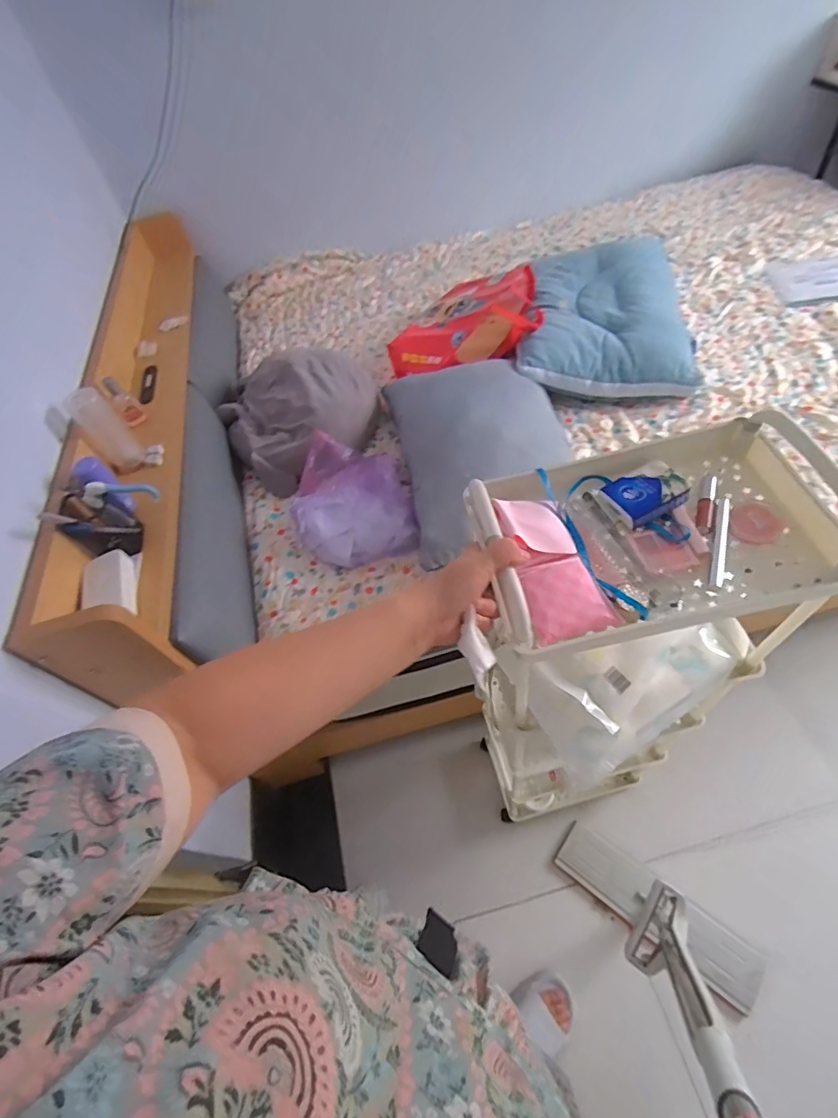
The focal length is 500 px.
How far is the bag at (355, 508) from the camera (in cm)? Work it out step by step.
Edges: (330, 437), (330, 565)
True size ≈ 27.9 cm
Apparent size = 565 - 437 = 128 px
Distance from the camera = focal length · true size / apparent size = 500 · 27.9 / 128 = 109.0 cm
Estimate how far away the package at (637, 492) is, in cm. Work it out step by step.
Edges: (612, 510), (680, 476)
True size ≈ 8.2 cm
Apparent size = √((680 - 612)² + (510 - 476)²) = 76 px
Distance from the camera = focal length · true size / apparent size = 500 · 8.2 / 76 = 53.9 cm
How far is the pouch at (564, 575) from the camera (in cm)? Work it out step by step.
Edges: (536, 502), (577, 638)
True size ≈ 13.8 cm
Apparent size = √((577 - 536)² + (638 - 502)²) = 142 px
Distance from the camera = focal length · true size / apparent size = 500 · 13.8 / 142 = 48.6 cm
